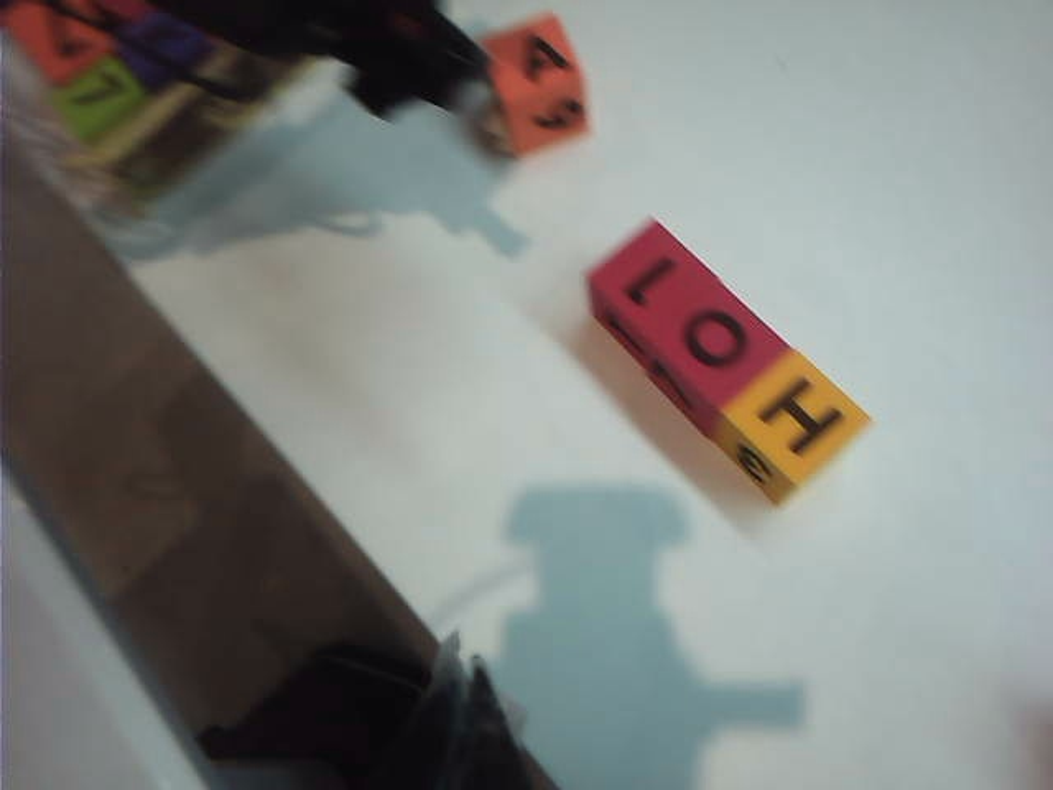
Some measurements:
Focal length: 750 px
1. Would you say the yellow block at column 787, row 423 is wider than 3.8 inches? (Y/N)
N
2. Which direction, right or left, gets the yellow block at column 787, row 423 over to the orange block at column 60, row 45?
left
3. If the orange block at column 60, row 45 were picked up and set down at the pink block at column 700, row 344, which way would it have moved across the image: left or right?
right
4. Does the orange block at column 60, row 45 need to move down or up in the image so that it reaches the pink block at column 700, row 344?
down
5. Picture-wise, does getting the orange block at column 60, row 45 to the yellow block at column 787, row 423 require moving it down or up?
down
